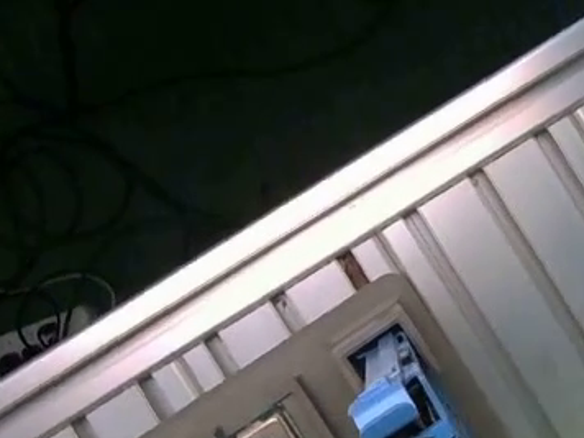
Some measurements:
- What depth would a depth sensor at the camera report for the spot at pixel (381, 428)? (Unit: centimetres)
- Close to 16.5 cm.
- is the spot at pixel (145, 15) more distant from the lens than the spot at pixel (547, 59)
(Y/N)
- Y
- Tell me the distance from the viewpoint to the spot at pixel (255, 61). (Unit: centimetres)
- Around 116.8 cm.
- Let me know whether the spot at pixel (511, 136) is farther from the camera than 20 cm. (Y/N)
- Y
- How far into the scene is the spot at pixel (435, 86), counting from the camera? (Unit: centimetres)
- Approximately 113.2 cm.
- How far does the spot at pixel (114, 123) lie from the point of view of this shot? (Unit: centimetres)
- Roughly 119.6 cm.
